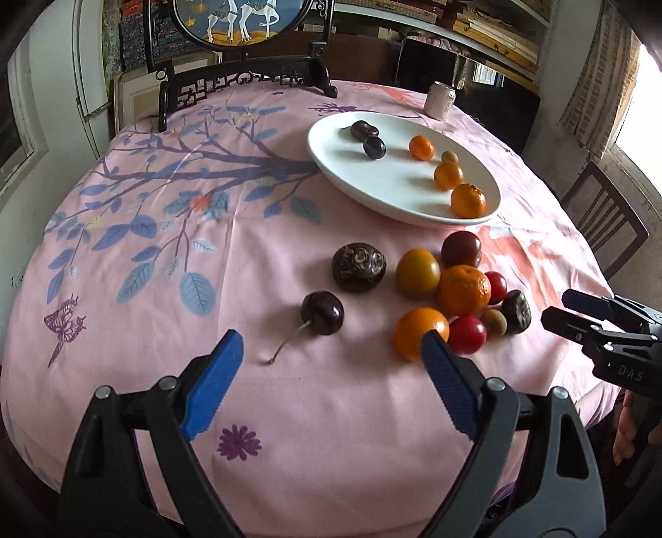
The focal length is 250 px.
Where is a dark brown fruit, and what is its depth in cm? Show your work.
Location: (357, 266)
Opposite edges: (332, 267), (385, 267)
Size in pixels = 385 - 332 = 53 px
Actual size ≈ 4.1 cm
Depth = focal length · actual size / size in pixels = 250 · 4.1 / 53 = 19.3 cm
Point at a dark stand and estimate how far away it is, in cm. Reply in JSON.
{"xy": [180, 90], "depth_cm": 36.1}
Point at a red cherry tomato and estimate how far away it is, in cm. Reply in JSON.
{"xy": [467, 337], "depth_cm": 15.7}
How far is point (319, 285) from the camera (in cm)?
19.3
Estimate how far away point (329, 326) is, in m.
0.158
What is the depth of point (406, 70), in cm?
219.6
